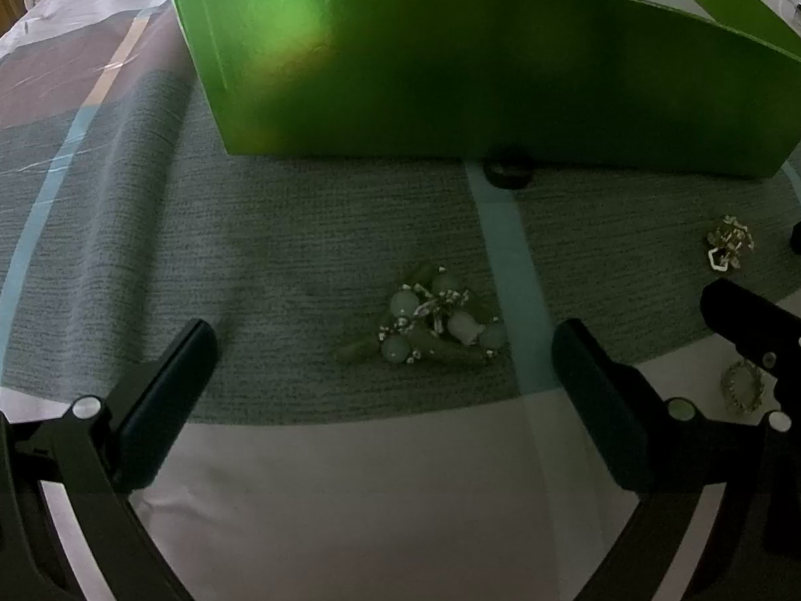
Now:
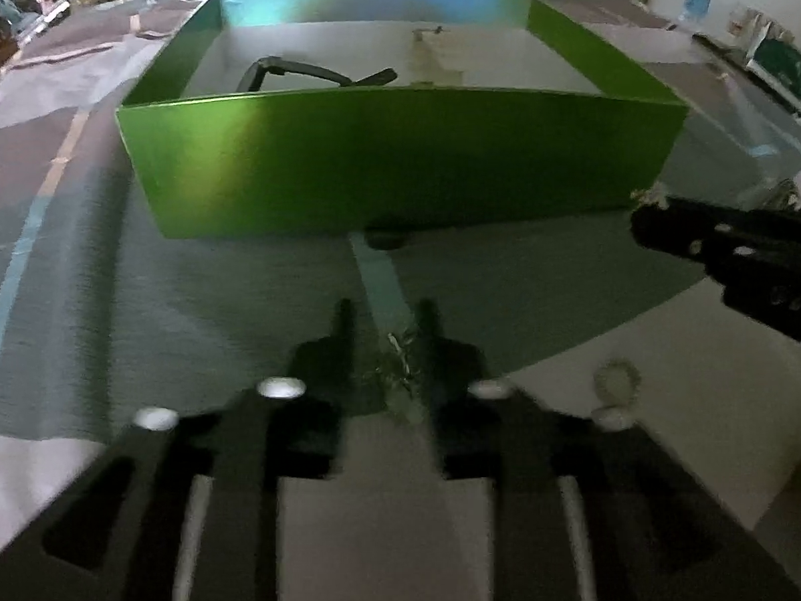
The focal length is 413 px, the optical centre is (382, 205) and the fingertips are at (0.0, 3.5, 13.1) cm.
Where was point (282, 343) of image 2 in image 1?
[368, 299]
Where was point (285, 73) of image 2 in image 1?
out of view
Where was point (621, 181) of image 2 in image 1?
[756, 148]
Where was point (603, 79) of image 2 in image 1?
[738, 24]
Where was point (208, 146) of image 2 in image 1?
[288, 33]
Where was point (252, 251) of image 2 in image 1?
[339, 177]
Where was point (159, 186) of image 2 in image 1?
[225, 86]
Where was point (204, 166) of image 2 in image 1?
[281, 59]
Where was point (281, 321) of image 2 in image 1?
[369, 270]
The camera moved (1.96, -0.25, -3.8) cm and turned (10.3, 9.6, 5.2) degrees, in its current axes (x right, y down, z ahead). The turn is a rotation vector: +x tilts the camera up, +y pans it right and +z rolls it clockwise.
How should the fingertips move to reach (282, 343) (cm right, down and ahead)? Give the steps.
Same point in image 1: (368, 299)
Lens distortion: too large to triangulate
Estimated depth ≈ 15.3 cm
Right of the camera ≈ -4.0 cm
Down from the camera ≈ 5.4 cm
Offset = (right, down, depth) - fingertips = (-4.0, 5.4, 15.3) - (0.0, 3.5, 13.1) = (-4.0, 1.9, 2.2) cm
Between the fingers? no
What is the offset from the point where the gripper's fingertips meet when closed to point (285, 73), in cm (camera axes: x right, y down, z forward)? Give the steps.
Same point in image 1: out of view, so can't triangulate
Estimated depth ≈ 25.5 cm
Right of the camera ≈ -6.4 cm
Down from the camera ≈ -8.6 cm
Offset = (right, down, depth) - fingertips = (-6.4, -8.6, 25.5) - (0.0, 3.5, 13.1) = (-6.4, -12.1, 12.4) cm
Between the fingers? no
